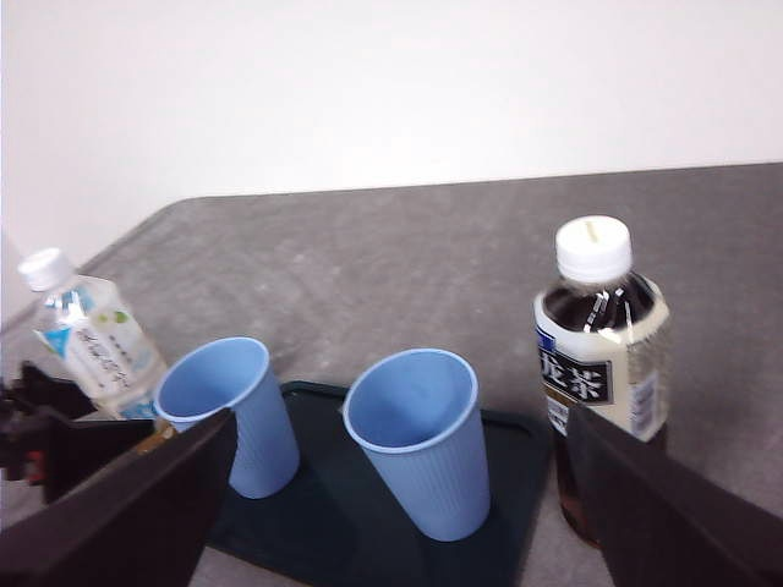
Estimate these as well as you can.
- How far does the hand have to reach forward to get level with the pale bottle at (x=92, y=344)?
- roughly 27.2 centimeters
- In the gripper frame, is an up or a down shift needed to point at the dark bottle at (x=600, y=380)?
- down
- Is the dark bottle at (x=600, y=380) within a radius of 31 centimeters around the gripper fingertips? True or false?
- true
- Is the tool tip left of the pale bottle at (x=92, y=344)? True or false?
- false
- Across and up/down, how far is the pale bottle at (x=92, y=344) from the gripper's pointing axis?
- 23.3 centimeters to the left; 11.6 centimeters down
